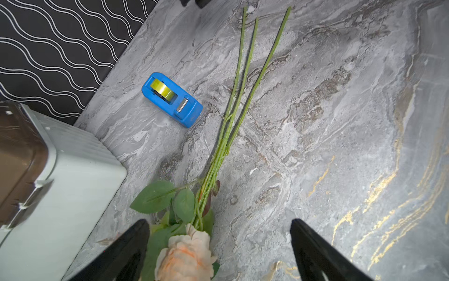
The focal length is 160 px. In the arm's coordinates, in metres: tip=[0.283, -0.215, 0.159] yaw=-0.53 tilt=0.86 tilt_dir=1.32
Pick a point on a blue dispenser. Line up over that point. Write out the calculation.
Blue dispenser: at (171, 98)
Spot straight below the gripper: (253, 205)
Offset right in the image ≈ -0.126 m
Offset up in the image ≈ 0.162 m
Image right, in the arm's axes = (cos(yaw), sin(yaw)) = (cos(-0.53), sin(-0.53)) = (0.863, -0.506)
Image up, in the arm's axes = (-sin(yaw), cos(yaw)) = (0.506, 0.863)
Move = offset right × image right + offset up × image up = -0.126 × (0.863, -0.506) + 0.162 × (0.506, 0.863) = (-0.027, 0.204) m
New position = tip + move = (0.283, -0.215) + (-0.027, 0.204) = (0.256, -0.011) m
Length of the move = √((-0.027)² + 0.204²) = 0.206 m
Already lined up (within 0.02 m)? 0.206 ≥ 0.02, so no
